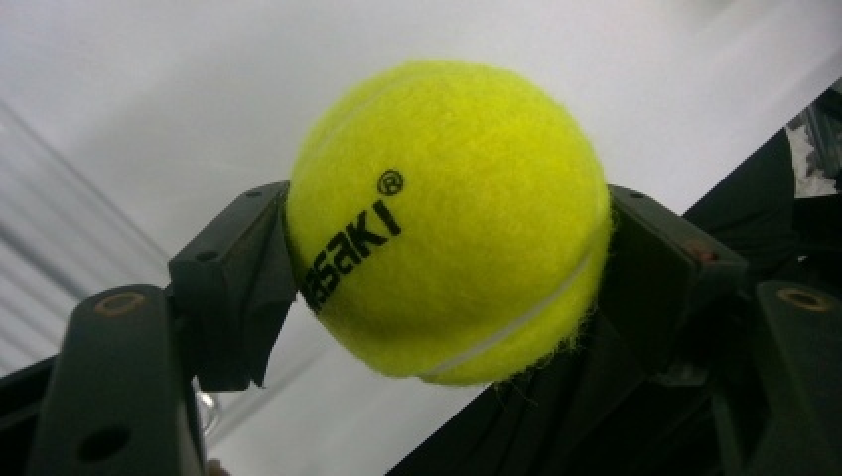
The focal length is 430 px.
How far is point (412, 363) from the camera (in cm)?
8.8
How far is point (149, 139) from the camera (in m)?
0.181
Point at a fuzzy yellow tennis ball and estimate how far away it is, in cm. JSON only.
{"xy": [447, 213], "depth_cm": 7.7}
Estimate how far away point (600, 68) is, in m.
0.238
